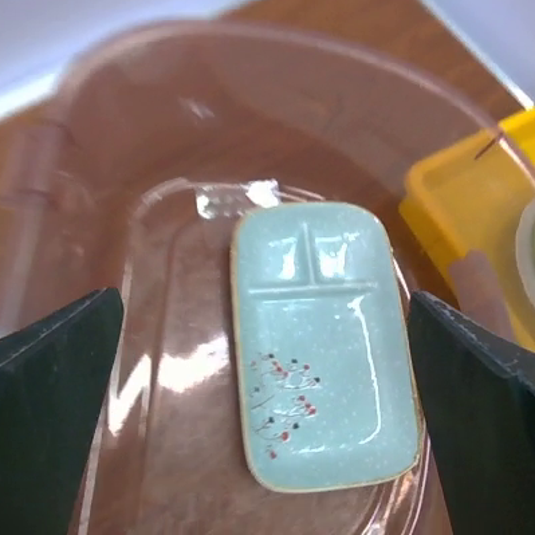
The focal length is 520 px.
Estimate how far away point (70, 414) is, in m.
0.11
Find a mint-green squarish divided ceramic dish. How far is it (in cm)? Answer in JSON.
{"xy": [331, 421], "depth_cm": 39.4}
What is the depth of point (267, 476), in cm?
35.9
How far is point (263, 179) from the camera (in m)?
0.47
